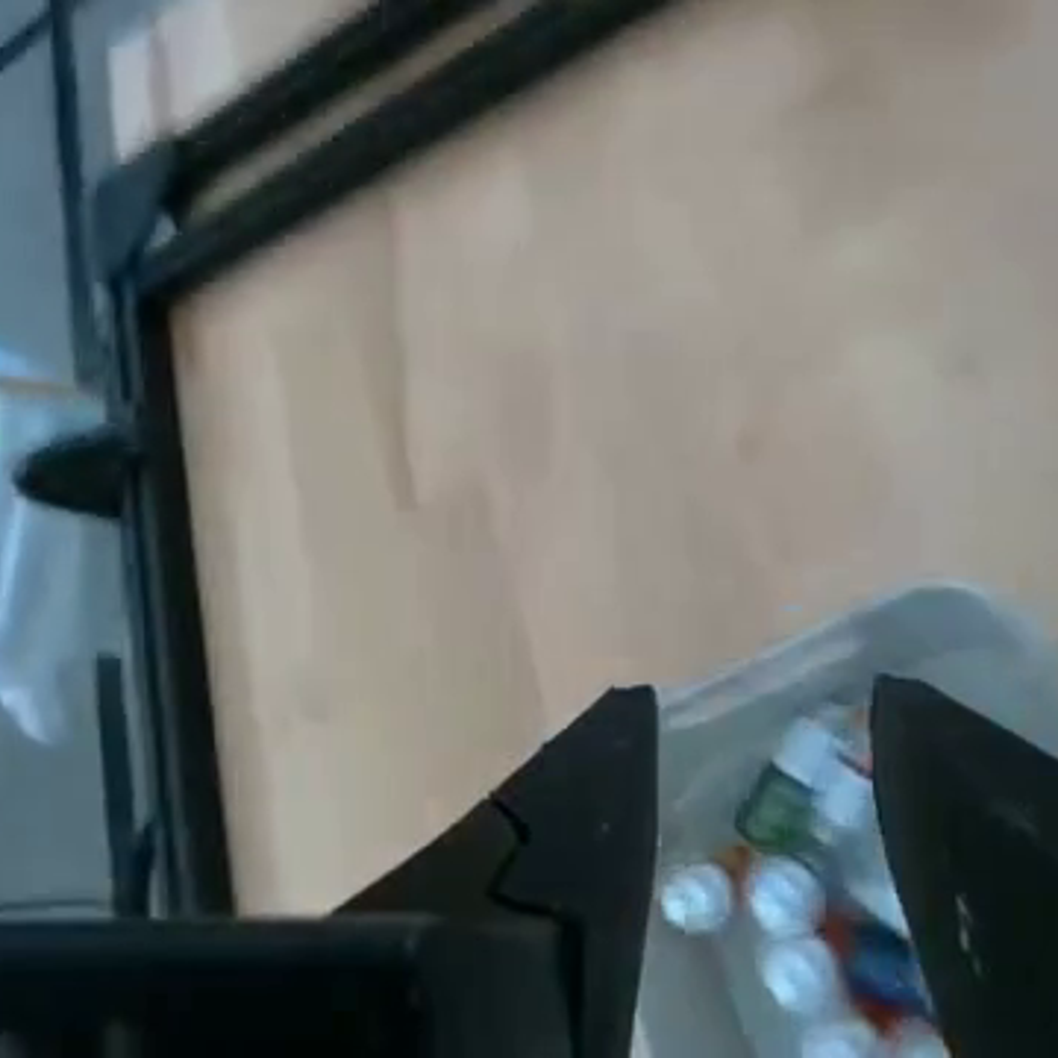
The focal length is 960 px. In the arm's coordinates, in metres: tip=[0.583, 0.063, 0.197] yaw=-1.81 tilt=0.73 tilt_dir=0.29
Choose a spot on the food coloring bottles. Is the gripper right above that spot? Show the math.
Food coloring bottles: at (794, 883)
Going straight down, the gripper lands at: (974, 759)
Error right in the picture: about -0.046 m
Error up in the picture: about -0.032 m
Picture right, in the arm's axes = (cos(yaw), sin(yaw)) = (cos(-1.81), sin(-1.81)) = (-0.237, -0.972)
Picture up, in the arm's axes = (-sin(yaw), cos(yaw)) = (0.972, -0.237)
Move = error right * picture right + error up * picture up = -0.046 * (-0.237, -0.972) + (-0.032) * (0.972, -0.237) = (-0.020, 0.052) m
New position = tip + move = (0.583, 0.063) + (-0.020, 0.052) = (0.563, 0.115) m
Distance to move = sqrt((-0.020)^2 + 0.052^2) = 0.056 m
Lined up (within 0.02 m)? 0.056 >= 0.02, so no
